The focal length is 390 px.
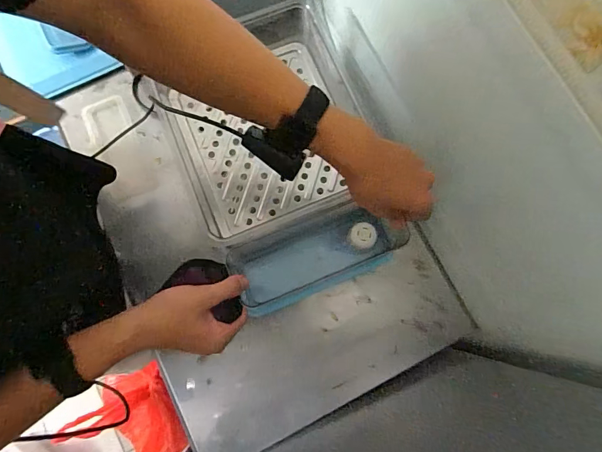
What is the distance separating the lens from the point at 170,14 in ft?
1.039

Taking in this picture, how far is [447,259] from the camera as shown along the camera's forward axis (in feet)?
2.235

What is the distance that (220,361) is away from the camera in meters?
0.664

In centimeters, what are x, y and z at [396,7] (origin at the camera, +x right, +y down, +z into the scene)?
(12.2, -27.6, 49.3)

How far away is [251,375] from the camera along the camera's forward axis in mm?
660

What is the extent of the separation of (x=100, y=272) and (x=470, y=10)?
560mm

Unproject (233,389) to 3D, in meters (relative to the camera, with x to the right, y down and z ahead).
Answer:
(-0.114, 0.275, 0.654)

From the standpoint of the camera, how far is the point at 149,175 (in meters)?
0.757

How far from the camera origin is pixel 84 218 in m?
0.539

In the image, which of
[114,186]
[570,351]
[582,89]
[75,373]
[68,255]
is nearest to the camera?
[582,89]

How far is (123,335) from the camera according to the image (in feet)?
1.319

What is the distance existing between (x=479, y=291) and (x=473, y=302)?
2.2cm

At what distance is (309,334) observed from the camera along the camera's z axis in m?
0.678

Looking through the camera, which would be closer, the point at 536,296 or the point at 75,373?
the point at 75,373

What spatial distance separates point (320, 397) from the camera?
651 mm

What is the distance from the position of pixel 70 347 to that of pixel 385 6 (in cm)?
55.2

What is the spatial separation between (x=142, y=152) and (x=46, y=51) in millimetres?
256

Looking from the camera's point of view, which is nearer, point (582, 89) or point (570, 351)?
point (582, 89)

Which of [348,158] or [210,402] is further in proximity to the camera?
[210,402]

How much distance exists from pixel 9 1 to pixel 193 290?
11.45 inches

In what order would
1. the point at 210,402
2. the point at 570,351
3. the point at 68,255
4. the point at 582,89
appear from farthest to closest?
the point at 210,402 → the point at 570,351 → the point at 68,255 → the point at 582,89

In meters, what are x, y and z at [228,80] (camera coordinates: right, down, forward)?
(-0.065, -0.130, 0.347)

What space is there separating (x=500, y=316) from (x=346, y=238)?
0.975ft
